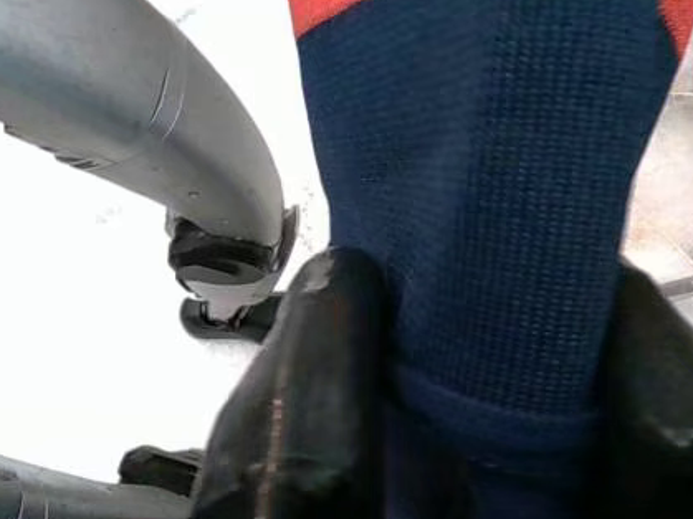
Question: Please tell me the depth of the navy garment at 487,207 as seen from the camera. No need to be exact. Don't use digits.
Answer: Sixty-two millimetres

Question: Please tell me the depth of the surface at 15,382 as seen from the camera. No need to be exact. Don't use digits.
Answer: Eight hundred seventy-four millimetres

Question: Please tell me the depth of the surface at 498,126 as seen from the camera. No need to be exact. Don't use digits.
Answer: Sixty-two millimetres

